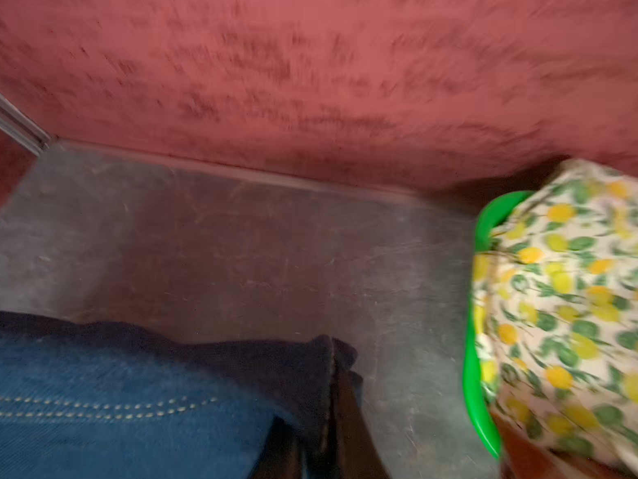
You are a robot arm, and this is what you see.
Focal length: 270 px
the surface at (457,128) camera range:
32.1 cm
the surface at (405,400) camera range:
33.7 cm
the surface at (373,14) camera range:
23.8 cm
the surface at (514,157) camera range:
34.0 cm
